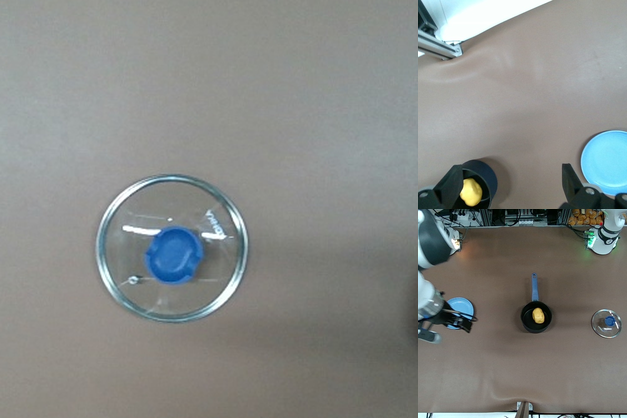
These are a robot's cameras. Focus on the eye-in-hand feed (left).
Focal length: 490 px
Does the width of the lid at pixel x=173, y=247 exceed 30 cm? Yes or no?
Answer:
no
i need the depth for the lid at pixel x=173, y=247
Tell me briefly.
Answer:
50.8 cm from the camera.
